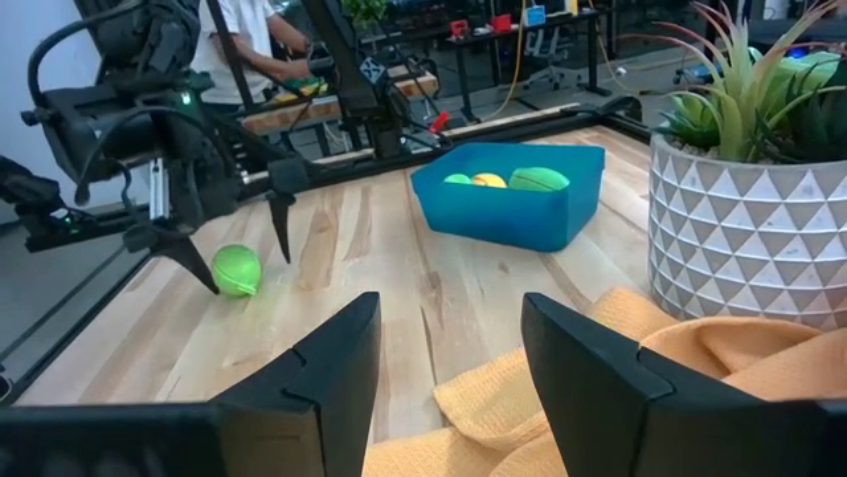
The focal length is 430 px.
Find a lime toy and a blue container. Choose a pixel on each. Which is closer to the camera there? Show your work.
Lime toy: pixel (236, 266), depth: about 45.2 cm
Blue container: pixel (527, 219), depth: about 40.8 cm
Comparison: 40.8 < 45.2
Closer: blue container
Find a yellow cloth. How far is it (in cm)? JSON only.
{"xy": [774, 358], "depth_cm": 22.9}
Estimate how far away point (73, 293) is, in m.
2.60
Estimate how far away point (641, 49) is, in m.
4.79
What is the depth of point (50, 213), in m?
0.73
